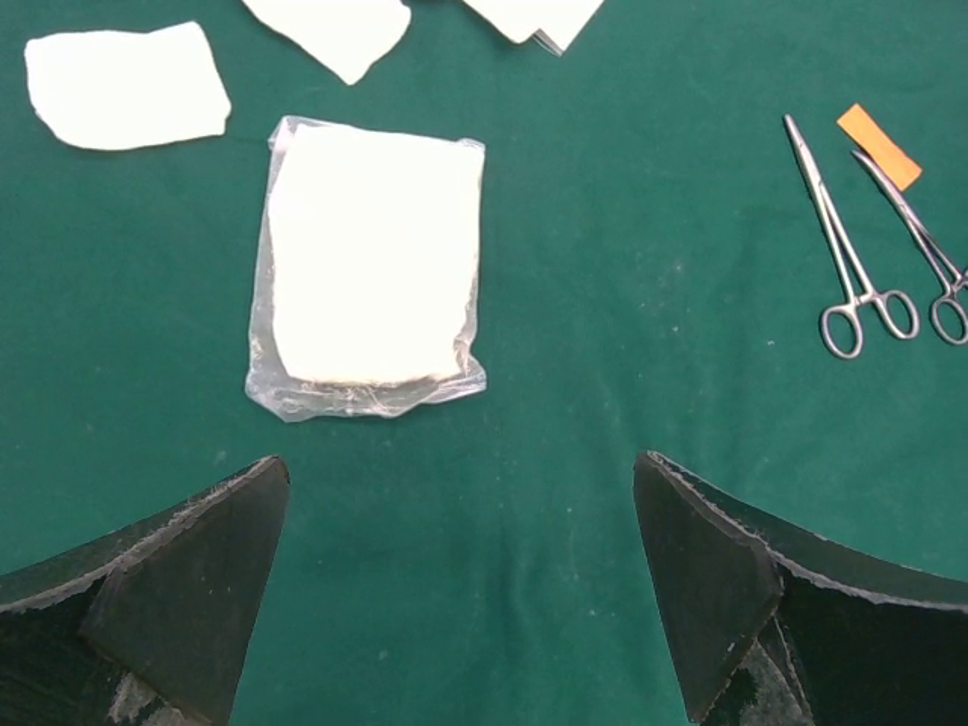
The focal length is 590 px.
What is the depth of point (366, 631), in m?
0.218
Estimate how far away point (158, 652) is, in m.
0.088
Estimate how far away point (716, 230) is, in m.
0.300
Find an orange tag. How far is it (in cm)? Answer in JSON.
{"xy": [855, 121], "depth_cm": 34.5}
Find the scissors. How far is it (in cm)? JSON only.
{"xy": [868, 295], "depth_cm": 31.7}
